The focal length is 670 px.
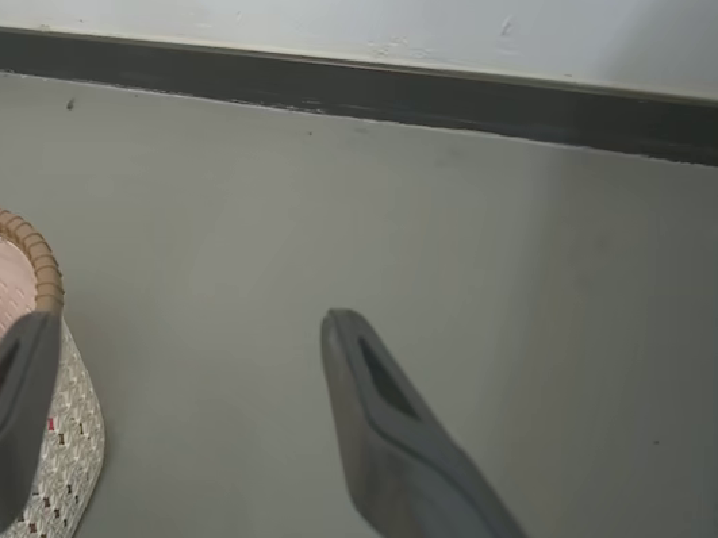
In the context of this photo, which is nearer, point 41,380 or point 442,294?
point 41,380

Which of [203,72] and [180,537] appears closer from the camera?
[180,537]

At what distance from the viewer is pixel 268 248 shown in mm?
446

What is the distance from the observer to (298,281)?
0.43 metres

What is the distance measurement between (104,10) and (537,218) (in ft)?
1.21

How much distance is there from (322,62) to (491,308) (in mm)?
221

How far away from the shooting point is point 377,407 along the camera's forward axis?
9.0 cm

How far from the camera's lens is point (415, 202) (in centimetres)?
46.4

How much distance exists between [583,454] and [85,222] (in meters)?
0.36

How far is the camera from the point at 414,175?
48.0cm

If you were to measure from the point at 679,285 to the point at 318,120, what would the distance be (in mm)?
266

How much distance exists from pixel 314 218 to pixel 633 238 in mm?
193

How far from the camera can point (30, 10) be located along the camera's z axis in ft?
1.78

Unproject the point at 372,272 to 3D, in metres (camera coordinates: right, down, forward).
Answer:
(0.007, 0.003, 0.429)

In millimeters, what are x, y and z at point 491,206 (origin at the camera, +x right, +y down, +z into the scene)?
(82, -39, 458)

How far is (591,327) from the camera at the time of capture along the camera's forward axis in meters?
0.40

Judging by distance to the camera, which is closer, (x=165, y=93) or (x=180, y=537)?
(x=180, y=537)

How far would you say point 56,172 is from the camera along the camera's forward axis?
506 mm

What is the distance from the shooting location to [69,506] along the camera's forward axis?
0.990 feet

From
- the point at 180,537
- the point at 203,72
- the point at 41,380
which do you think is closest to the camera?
the point at 41,380

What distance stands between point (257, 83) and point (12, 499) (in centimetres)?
48.3

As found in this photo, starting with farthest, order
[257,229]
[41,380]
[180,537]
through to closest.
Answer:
[257,229]
[180,537]
[41,380]

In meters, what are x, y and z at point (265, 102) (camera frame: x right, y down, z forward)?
(-0.076, -0.134, 0.538)
